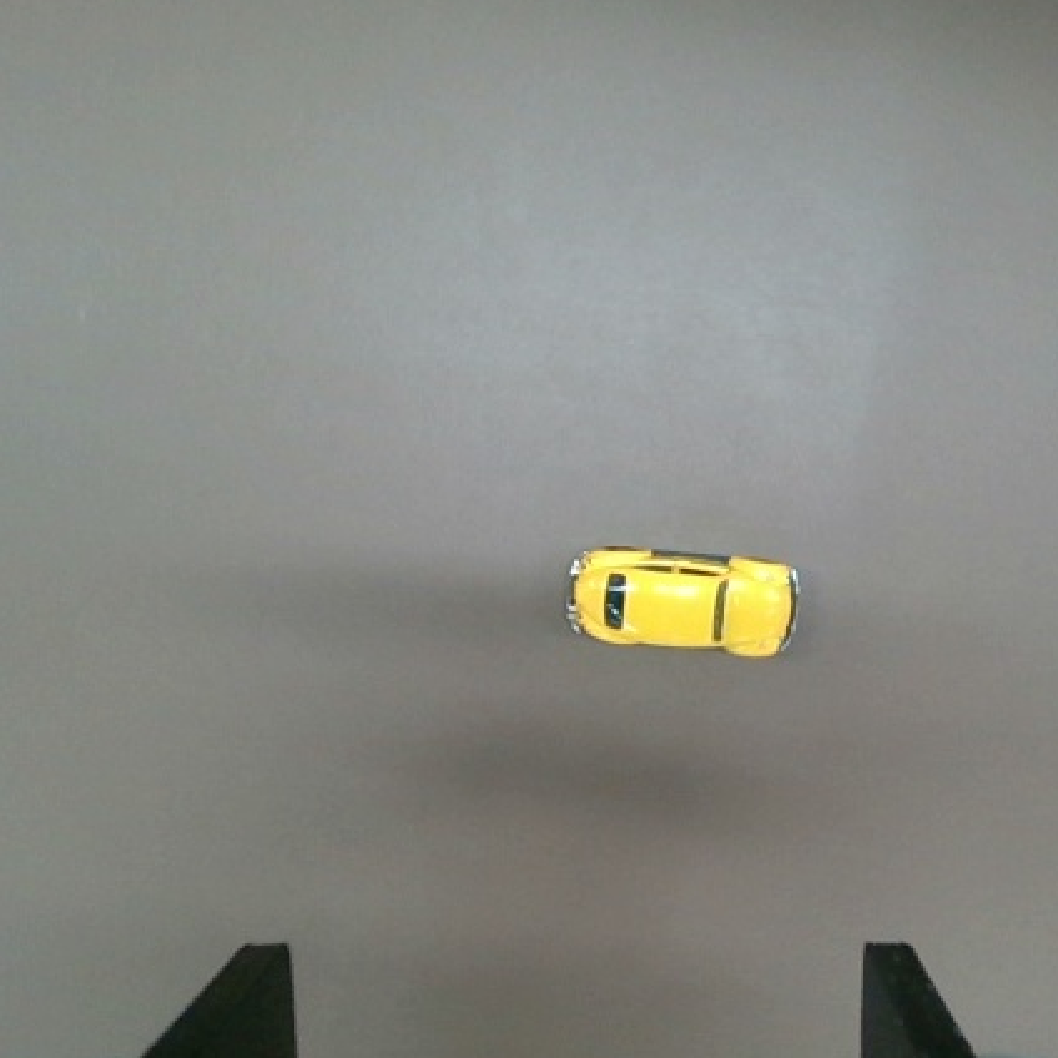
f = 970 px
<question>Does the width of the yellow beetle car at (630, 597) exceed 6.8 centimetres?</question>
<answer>Nope.</answer>
